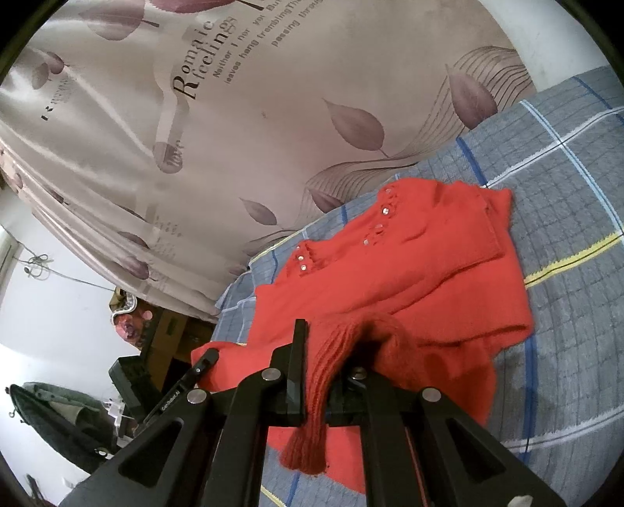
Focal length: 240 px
the spot at (208,339) observed depth: 114.1 cm
camera depth of the spot at (289,389): 7.8 cm
measured depth of the spot at (185,135): 30.8 cm
the spot at (192,145) vs the spot at (450,264) farther: The spot at (192,145)
the spot at (319,184) depth value: 36.1 cm
spatial distance the spot at (208,339) to the spot at (185,135): 108.2 cm
estimated depth of the spot at (312,207): 41.8 cm
